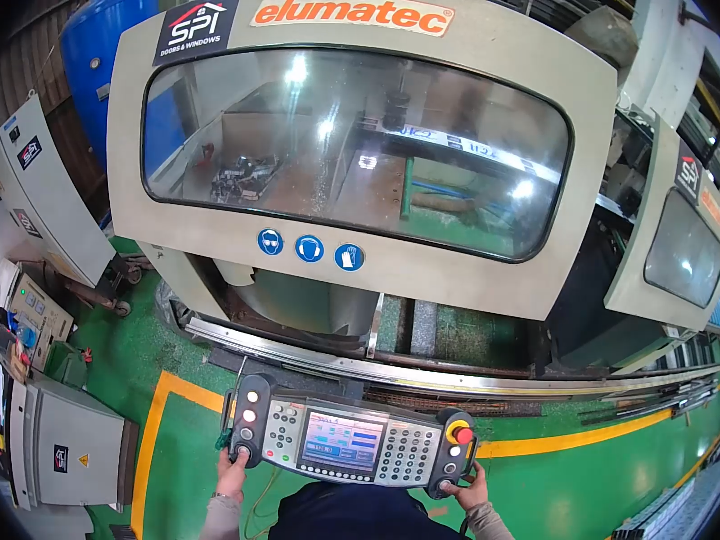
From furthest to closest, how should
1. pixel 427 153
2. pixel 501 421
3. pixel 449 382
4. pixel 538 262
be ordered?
pixel 501 421, pixel 449 382, pixel 427 153, pixel 538 262

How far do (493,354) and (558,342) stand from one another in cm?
61.0

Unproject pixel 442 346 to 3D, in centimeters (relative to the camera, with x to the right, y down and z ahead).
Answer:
(52.7, 49.1, 167.7)

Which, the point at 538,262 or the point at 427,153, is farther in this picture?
the point at 427,153

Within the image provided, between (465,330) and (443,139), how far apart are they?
4.611ft

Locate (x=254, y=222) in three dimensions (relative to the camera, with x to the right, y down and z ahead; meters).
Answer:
(-0.172, -0.077, 0.425)

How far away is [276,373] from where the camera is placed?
1.33 metres

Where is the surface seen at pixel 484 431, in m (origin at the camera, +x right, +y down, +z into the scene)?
(0.739, 0.963, 1.325)

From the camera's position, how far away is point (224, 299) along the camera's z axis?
3.656ft

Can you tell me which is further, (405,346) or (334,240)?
(405,346)

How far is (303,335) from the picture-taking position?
1.04 metres

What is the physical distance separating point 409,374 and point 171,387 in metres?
1.51

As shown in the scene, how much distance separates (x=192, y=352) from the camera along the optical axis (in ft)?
5.03

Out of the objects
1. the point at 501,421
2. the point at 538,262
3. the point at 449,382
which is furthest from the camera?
the point at 501,421

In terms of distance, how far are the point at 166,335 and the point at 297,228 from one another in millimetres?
1801

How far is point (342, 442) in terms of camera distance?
0.52 metres

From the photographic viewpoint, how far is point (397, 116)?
26.67 inches

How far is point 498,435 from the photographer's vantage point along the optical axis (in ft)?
4.26

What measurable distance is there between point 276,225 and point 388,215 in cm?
24.1

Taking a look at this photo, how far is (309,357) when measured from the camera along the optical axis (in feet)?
3.57

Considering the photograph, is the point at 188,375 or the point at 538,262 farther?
the point at 188,375

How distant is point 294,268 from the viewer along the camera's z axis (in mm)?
457

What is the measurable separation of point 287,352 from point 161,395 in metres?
1.16
